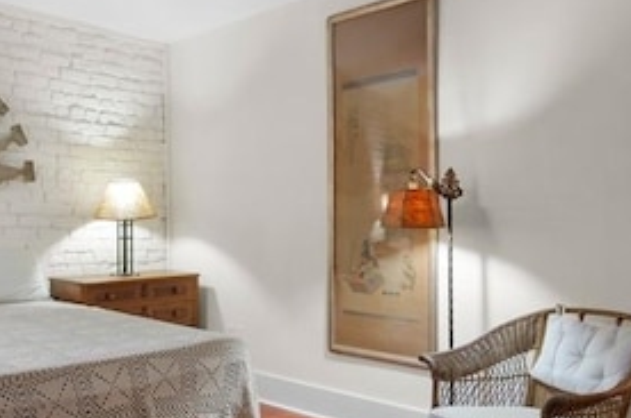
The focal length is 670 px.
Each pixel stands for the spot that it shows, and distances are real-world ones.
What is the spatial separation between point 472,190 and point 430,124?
41cm

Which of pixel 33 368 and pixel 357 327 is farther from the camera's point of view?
pixel 357 327

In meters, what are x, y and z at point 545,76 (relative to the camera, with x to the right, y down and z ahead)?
(1.04, -0.61, 3.22)

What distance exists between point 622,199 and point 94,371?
2279 millimetres

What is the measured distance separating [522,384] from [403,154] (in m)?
1.35

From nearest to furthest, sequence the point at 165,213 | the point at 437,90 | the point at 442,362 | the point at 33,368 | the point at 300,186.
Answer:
the point at 33,368, the point at 442,362, the point at 437,90, the point at 300,186, the point at 165,213

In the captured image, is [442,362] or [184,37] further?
[184,37]

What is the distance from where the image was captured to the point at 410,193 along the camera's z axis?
3.28 metres

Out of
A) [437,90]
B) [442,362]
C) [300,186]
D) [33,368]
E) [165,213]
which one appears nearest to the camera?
[33,368]

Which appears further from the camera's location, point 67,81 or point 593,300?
point 67,81

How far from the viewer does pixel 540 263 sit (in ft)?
10.5

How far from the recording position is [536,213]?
127 inches

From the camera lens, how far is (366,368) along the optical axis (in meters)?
3.83

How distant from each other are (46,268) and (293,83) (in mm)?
2037

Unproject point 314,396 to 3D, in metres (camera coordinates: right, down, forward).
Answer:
(-0.02, 1.15, 4.03)

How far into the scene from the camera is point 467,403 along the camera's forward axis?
3.00m

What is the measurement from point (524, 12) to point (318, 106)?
51.0 inches

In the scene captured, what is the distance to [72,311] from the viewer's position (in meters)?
3.35

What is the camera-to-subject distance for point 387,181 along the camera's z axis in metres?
3.74

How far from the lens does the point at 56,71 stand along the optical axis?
14.4 ft

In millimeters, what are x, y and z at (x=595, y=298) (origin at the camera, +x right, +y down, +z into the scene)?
(1208, 396, 3032)

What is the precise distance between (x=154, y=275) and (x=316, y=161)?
140 cm

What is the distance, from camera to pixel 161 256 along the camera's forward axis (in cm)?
501
